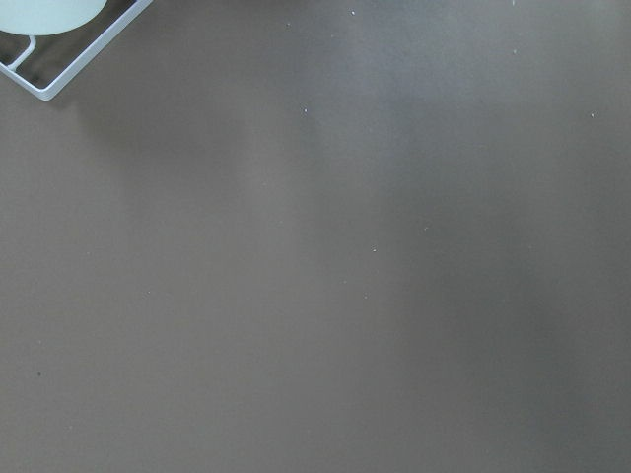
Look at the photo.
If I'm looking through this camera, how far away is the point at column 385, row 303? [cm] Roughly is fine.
Approx. 37 cm
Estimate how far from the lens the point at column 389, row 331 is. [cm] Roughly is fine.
Approx. 37 cm
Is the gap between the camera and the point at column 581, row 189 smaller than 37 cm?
Nope
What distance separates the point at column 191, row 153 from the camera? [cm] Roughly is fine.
Approx. 34 cm
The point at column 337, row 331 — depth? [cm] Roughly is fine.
Approx. 36 cm
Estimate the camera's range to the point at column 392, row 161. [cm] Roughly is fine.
Approx. 40 cm
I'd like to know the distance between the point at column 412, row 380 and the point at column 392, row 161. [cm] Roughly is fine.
Approx. 19 cm
